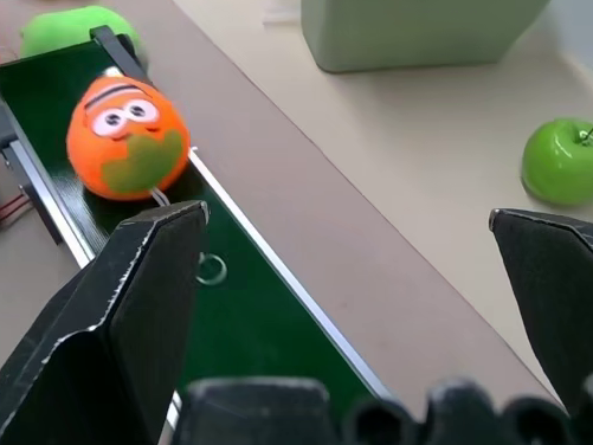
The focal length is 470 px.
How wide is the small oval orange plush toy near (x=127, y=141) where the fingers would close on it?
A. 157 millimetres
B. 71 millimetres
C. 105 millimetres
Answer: B
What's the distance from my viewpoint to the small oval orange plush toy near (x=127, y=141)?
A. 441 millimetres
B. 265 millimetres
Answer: B
